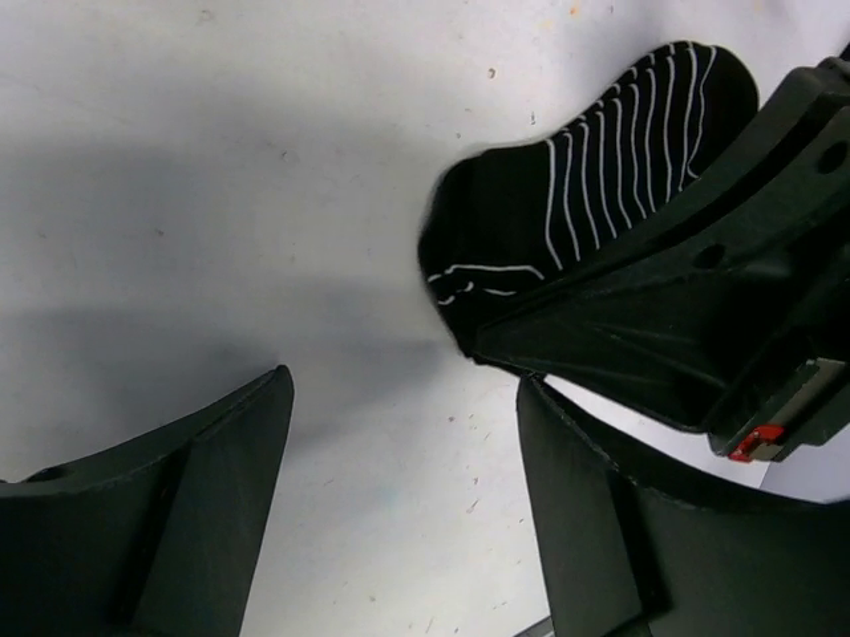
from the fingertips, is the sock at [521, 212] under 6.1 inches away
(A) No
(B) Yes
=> B
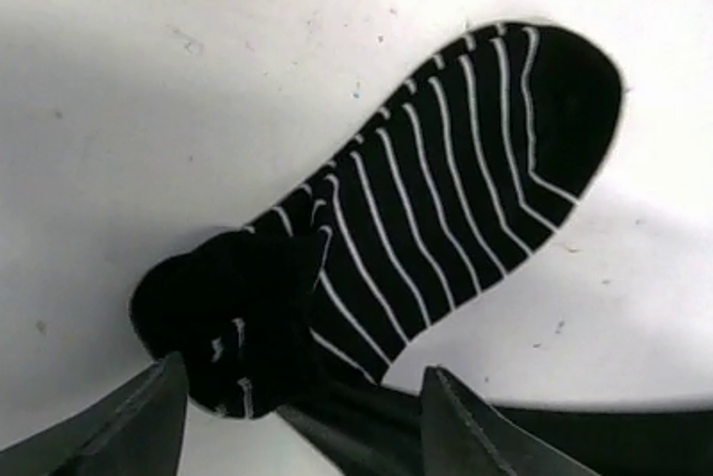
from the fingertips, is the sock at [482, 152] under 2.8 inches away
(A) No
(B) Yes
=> A
